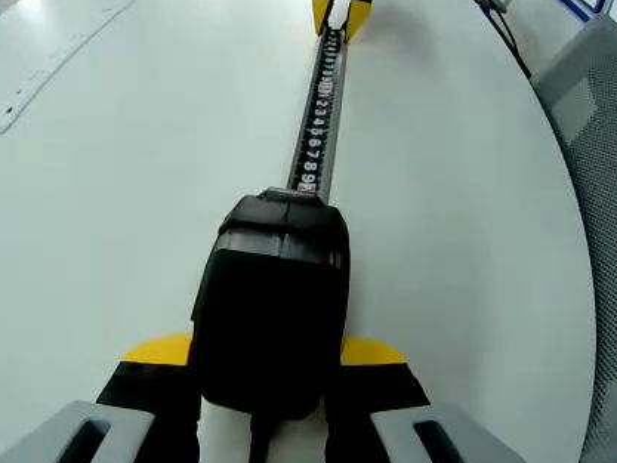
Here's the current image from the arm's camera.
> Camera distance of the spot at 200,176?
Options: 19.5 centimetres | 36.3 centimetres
19.5 centimetres
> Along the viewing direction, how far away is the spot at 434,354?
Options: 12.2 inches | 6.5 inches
6.5 inches
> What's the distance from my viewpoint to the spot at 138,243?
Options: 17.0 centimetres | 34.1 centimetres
17.0 centimetres
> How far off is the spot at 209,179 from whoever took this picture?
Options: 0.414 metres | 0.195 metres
0.195 metres
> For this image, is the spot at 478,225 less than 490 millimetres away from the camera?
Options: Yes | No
Yes
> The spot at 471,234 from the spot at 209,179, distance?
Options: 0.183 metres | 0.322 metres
0.183 metres
